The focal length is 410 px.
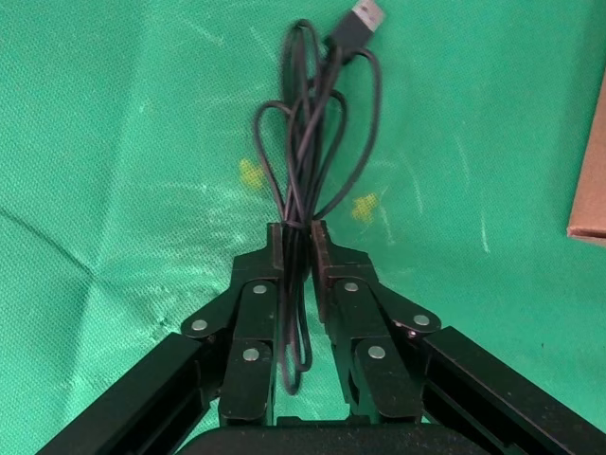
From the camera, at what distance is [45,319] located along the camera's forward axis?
5.94 inches

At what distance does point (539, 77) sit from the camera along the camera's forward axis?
22.2cm

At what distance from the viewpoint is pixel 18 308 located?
14.7 centimetres

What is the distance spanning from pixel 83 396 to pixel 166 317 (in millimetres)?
45

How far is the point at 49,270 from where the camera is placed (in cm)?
15.0

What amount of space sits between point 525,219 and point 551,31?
0.097m

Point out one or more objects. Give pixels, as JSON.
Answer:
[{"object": "cord", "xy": [311, 143]}]

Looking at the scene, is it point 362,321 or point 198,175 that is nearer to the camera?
point 362,321

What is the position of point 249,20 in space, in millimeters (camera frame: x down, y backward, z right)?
(-85, -168, -22)

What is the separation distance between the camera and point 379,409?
0.247ft

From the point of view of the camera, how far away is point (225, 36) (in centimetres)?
16.5

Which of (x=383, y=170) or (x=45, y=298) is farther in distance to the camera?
(x=383, y=170)

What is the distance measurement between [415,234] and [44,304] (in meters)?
0.165

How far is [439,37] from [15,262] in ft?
0.678

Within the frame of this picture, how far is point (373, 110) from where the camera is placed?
0.190m

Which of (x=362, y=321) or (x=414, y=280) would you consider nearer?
(x=362, y=321)

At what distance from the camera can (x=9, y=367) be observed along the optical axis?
0.148 m

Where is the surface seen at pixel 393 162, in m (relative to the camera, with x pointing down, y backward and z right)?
(-0.030, -0.197, 0.042)
